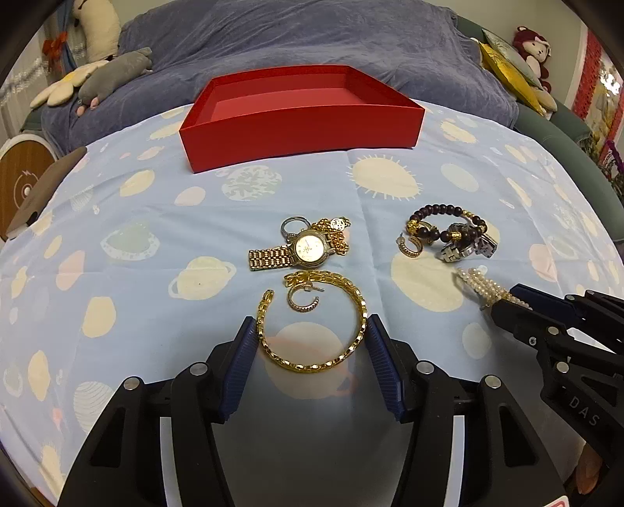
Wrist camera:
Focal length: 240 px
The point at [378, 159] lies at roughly 217 millimetres from the camera.
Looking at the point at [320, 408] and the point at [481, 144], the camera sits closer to the point at [320, 408].
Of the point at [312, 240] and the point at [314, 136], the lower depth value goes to the point at [312, 240].
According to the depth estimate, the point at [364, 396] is 104 millimetres from the camera.
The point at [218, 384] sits 72 millimetres from the camera.
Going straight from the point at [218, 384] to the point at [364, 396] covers 70 millimetres.
